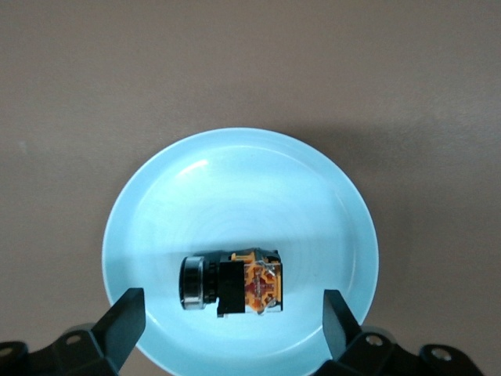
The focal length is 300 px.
best vertical move in the frame to get closer to the blue plate at (235,189): up
the on-screen vertical direction for getting the blue plate at (235,189) to the orange switch at (231,284) is down
